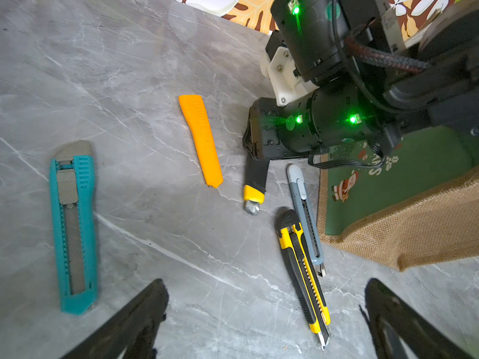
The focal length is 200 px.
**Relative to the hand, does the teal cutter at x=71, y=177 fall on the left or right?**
Aligning the TCP with the teal cutter at x=71, y=177 requires a shift to the left.

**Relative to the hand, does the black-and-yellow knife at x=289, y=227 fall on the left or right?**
Aligning the TCP with the black-and-yellow knife at x=289, y=227 requires a shift to the right.

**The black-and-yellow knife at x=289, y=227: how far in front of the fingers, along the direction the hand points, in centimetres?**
Looking down the gripper's axis, the fingertips are behind the black-and-yellow knife at x=289, y=227 by 15.9 centimetres.

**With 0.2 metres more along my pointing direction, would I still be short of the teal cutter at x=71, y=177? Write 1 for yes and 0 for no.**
0

